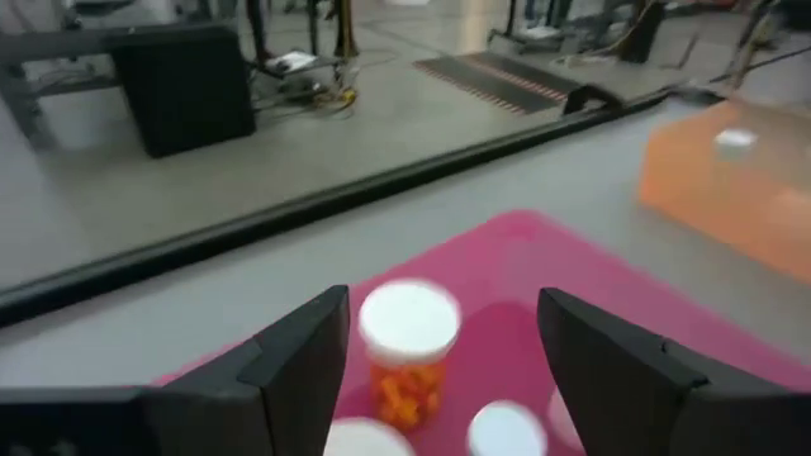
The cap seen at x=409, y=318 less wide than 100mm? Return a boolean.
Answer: true
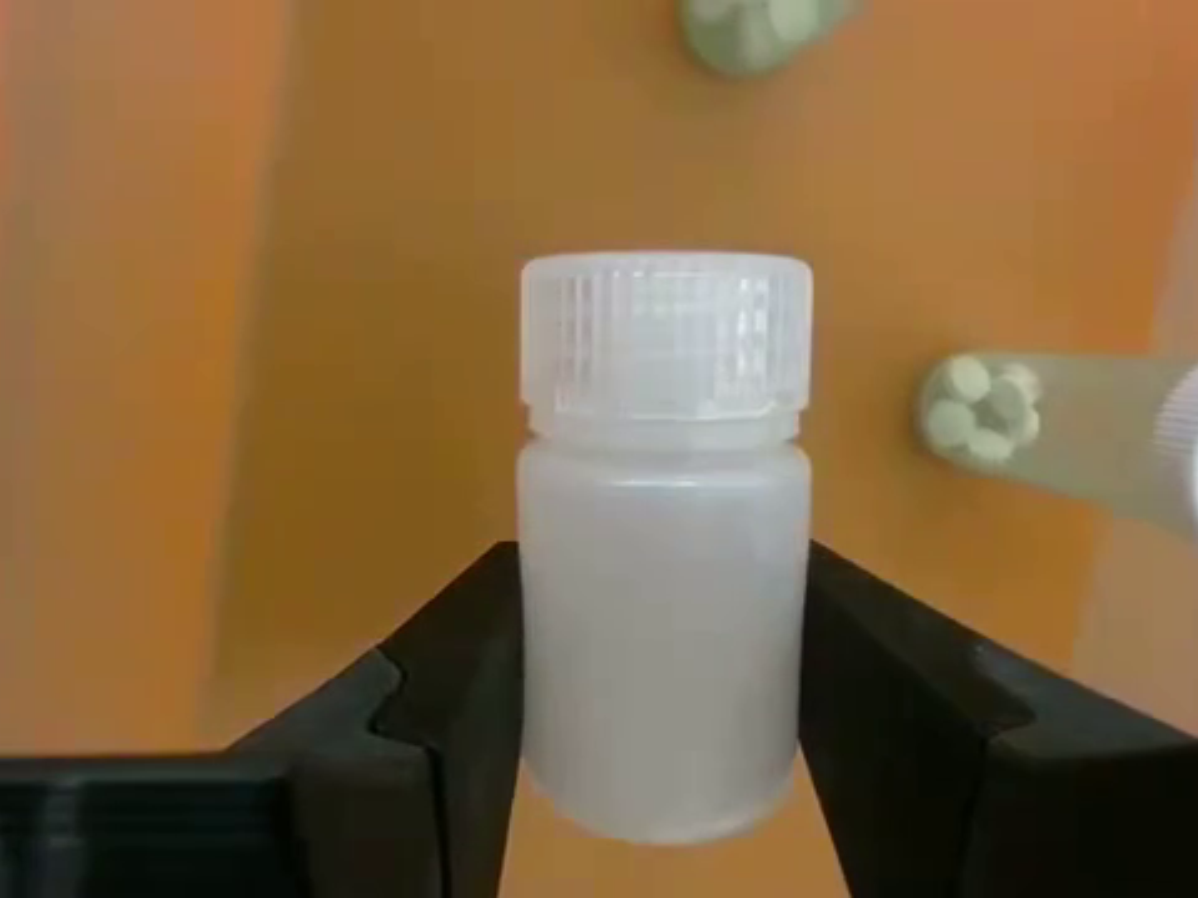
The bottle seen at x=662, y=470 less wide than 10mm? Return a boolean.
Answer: false
